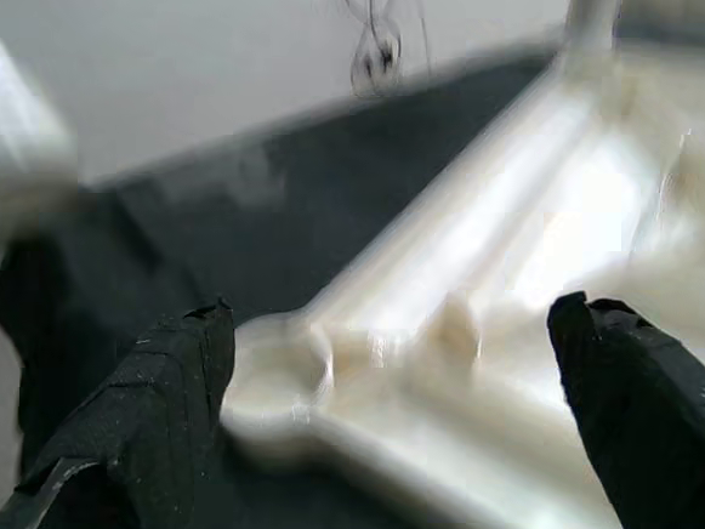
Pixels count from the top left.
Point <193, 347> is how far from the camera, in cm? Close to 8.2 cm.
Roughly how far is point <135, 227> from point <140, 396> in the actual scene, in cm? Around 35.5 cm.
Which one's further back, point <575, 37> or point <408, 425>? My answer is point <575, 37>.
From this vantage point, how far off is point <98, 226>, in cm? Around 38.9 cm.
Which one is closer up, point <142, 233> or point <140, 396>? It looks like point <140, 396> is nearer.
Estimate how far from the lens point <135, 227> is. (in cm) Somewhere near 38.9 cm.
